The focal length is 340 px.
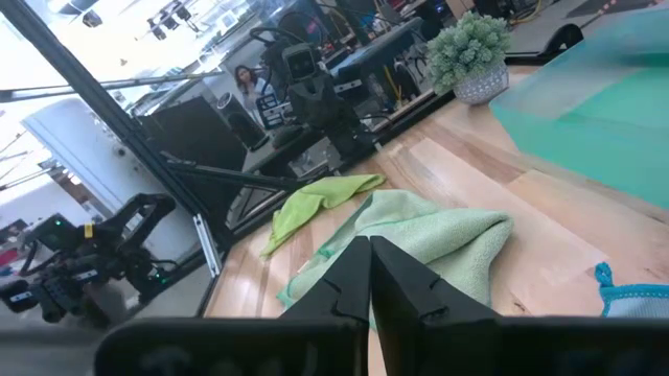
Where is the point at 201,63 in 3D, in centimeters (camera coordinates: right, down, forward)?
(-102.9, -96.7, 257.3)

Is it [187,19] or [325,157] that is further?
[187,19]

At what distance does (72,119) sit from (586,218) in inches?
97.98

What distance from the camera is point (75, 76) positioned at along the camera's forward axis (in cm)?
61.4

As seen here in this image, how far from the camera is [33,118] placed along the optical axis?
182.8 centimetres

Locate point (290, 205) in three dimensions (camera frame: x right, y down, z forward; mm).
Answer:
(-93, 31, 686)

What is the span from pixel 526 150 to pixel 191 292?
2.056ft

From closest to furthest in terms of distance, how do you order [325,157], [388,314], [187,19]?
1. [388,314]
2. [325,157]
3. [187,19]

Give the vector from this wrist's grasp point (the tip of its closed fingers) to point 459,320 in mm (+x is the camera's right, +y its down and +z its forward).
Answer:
(10, 4, -52)

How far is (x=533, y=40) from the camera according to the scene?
0.60 m

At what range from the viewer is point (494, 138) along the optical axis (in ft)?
1.52

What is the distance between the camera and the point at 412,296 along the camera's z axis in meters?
0.07

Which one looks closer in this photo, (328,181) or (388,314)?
(388,314)

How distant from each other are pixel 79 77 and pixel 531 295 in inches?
30.39

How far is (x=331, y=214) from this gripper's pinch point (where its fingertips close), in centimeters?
47.0

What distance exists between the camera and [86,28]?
2.43 meters

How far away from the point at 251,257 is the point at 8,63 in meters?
2.06

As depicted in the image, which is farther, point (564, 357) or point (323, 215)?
point (323, 215)

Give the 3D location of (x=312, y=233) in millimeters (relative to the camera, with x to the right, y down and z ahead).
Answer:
(-40, 73, 562)

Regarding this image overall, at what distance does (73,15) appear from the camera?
238.1cm

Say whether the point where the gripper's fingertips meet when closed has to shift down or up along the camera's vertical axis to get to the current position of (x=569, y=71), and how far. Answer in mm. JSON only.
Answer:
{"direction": "up", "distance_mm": 162}

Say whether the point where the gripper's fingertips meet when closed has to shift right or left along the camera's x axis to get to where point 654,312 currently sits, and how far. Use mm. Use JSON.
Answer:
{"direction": "right", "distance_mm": 171}

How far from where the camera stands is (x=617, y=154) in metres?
0.28

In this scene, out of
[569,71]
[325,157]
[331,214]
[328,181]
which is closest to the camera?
[569,71]

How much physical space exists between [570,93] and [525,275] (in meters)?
0.28

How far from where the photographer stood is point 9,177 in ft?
6.09

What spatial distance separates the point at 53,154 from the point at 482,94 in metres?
2.22
